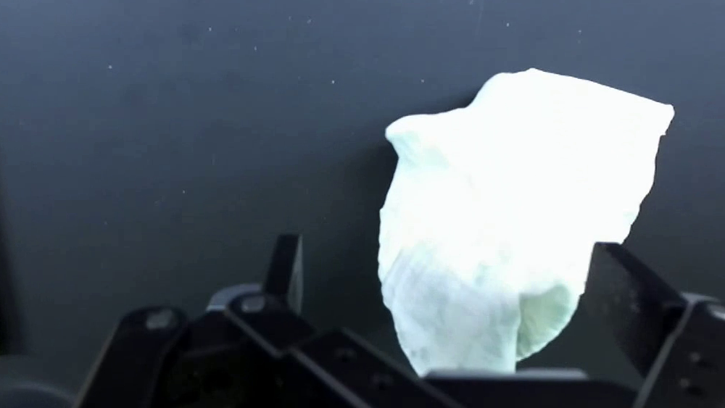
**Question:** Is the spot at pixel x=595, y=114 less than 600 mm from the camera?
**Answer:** Yes.

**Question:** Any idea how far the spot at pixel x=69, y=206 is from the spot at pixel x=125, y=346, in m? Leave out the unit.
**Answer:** 0.278

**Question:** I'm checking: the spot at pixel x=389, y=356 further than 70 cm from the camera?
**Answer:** No.

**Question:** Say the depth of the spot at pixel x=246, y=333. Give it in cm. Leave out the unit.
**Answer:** 10.6

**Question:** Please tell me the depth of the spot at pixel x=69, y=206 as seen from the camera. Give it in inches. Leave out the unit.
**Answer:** 13.2

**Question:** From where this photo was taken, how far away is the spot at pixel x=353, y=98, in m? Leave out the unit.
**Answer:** 0.338

